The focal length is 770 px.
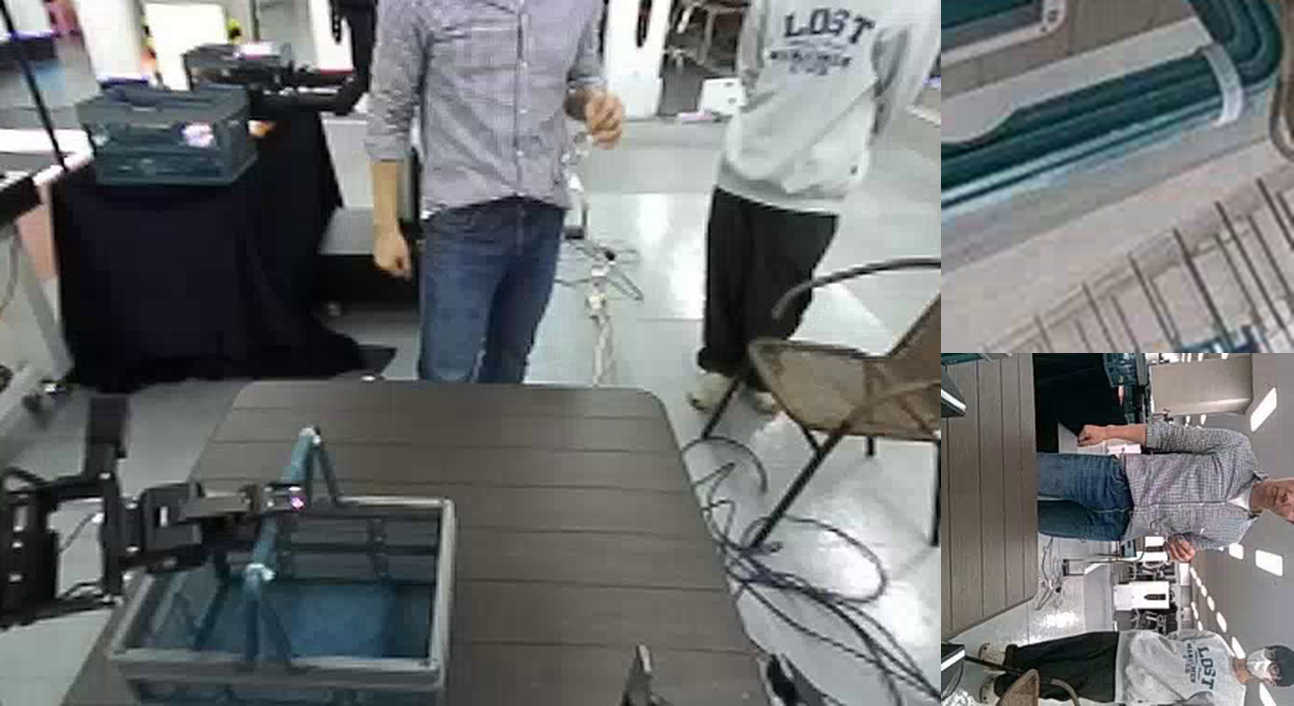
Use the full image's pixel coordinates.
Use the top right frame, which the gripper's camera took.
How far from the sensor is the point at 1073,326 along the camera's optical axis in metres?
5.196

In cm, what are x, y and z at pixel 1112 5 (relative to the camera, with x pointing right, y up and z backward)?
(-0.2, 14.9, -67.0)

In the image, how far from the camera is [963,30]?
325 mm

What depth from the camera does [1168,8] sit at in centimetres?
71.7

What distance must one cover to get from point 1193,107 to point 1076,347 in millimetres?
5163

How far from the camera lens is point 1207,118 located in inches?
6.54

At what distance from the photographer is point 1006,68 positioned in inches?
28.33

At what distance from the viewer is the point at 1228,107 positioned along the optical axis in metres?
0.167

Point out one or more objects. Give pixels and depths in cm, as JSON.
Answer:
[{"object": "handle", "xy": [977, 149], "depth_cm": 15.0}]

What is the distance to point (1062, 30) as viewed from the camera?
26.67 inches

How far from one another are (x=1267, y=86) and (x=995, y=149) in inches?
2.55

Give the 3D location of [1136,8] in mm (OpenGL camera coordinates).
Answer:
(20, 151, -692)

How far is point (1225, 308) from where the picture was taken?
5.216 m
